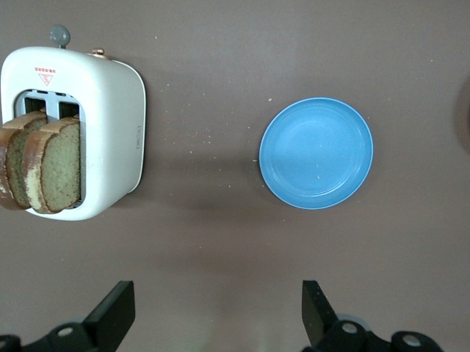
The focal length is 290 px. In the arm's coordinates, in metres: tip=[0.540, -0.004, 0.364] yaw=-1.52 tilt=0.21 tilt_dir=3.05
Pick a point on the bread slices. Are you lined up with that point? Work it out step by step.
Bread slices: at (45, 169)
Where the gripper would land: (237, 154)
Error right in the image ≈ -0.196 m
Error up in the image ≈ 0.035 m (measured parallel to the ground, though from here the point appears below the landing spot)
Image right, in the arm's axes = (cos(yaw), sin(yaw)) = (cos(-1.52), sin(-1.52)) = (0.051, -0.999)
Image up, in the arm's axes = (-sin(yaw), cos(yaw)) = (0.999, 0.051)
Move = error right × image right + error up × image up = -0.196 × (0.051, -0.999) + 0.035 × (0.999, 0.051) = (0.025, 0.198) m
New position = tip + move = (0.540, -0.004) + (0.025, 0.198) = (0.565, 0.194) m
Length of the move = √(0.025² + 0.198²) = 0.200 m
Lined up (within 0.02 m)? 0.200 ≥ 0.02, so no
